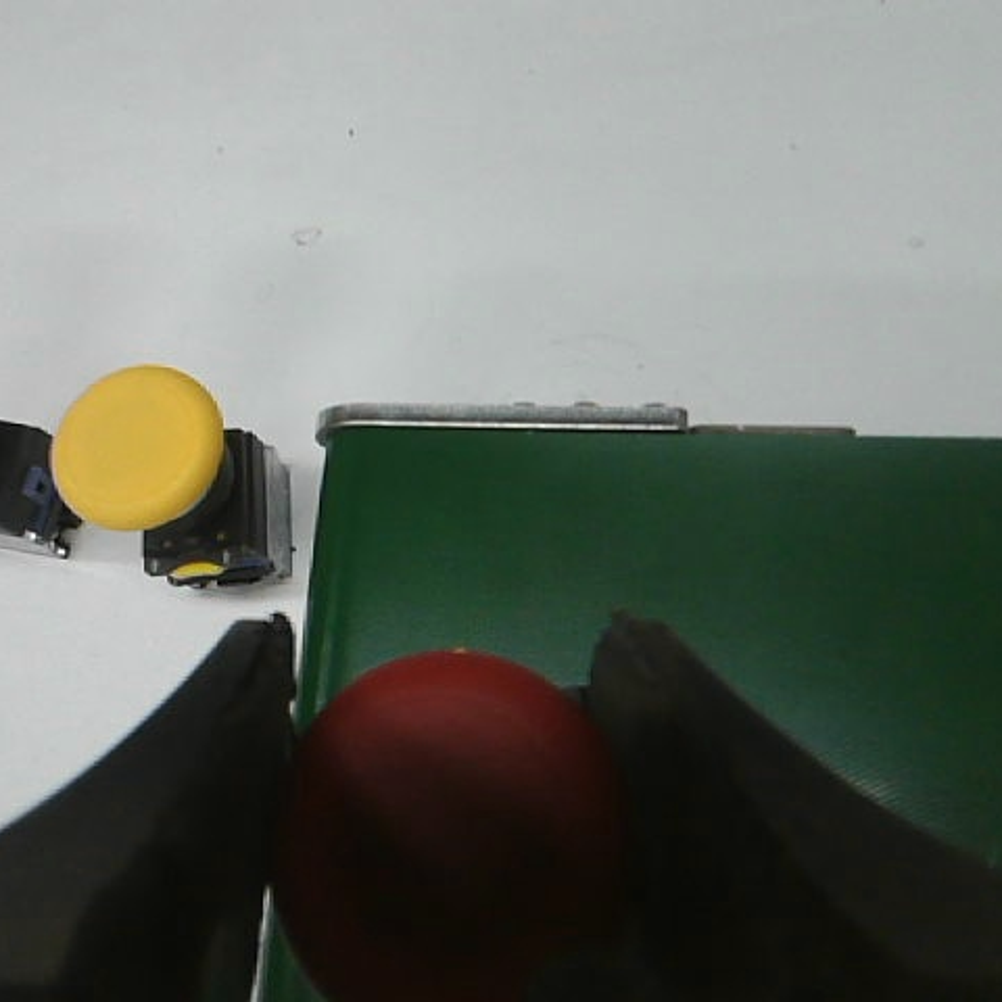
distance from camera to the yellow button @ 136,454? (Unit: inches) Round it. Reply in plain English.
Along the camera's viewing axis, the yellow button @ 136,454 is 9 in out.

is the yellow button @ 136,454 thinner than 0.9 in across
(Y/N)
N

